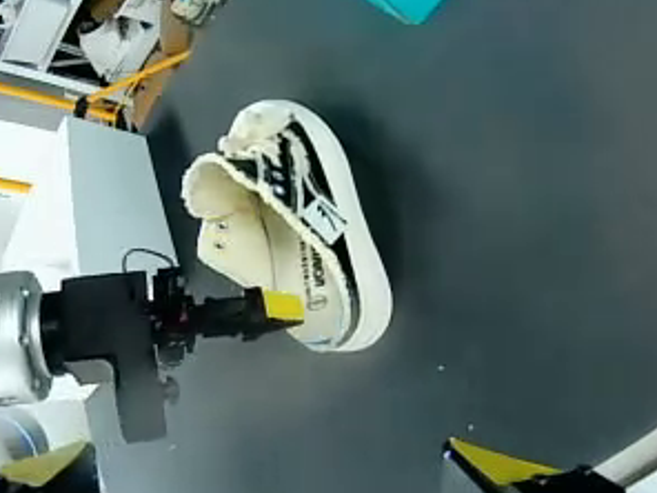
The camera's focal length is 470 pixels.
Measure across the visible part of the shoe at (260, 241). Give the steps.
Actual span ≈ 13.7 cm
Edge pixels: (203, 261), (361, 208)
Apparent span = sqrt((361 - 203)^2 + (261 - 208)^2) = 167 px
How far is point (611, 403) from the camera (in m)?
0.23
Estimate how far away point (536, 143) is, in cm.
28.5
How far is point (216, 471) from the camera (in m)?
0.50
